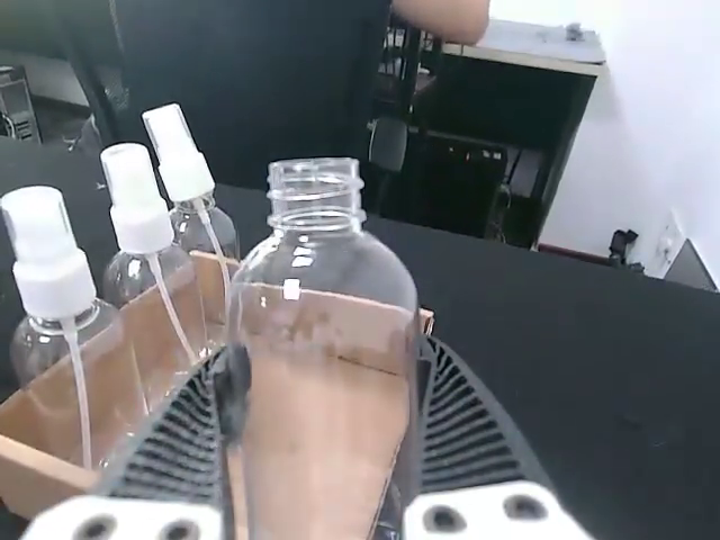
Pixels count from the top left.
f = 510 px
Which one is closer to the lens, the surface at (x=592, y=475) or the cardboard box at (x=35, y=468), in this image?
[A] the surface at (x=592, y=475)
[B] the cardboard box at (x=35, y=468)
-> B
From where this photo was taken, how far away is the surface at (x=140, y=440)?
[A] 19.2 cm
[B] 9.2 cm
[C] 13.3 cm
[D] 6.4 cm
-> B
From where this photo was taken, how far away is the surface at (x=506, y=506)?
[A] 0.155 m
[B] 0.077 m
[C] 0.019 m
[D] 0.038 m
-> B
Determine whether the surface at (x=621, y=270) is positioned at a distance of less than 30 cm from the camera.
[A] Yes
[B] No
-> B
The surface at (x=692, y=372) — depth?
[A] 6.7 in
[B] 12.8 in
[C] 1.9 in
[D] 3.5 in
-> B
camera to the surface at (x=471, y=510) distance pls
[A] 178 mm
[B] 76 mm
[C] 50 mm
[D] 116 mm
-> B
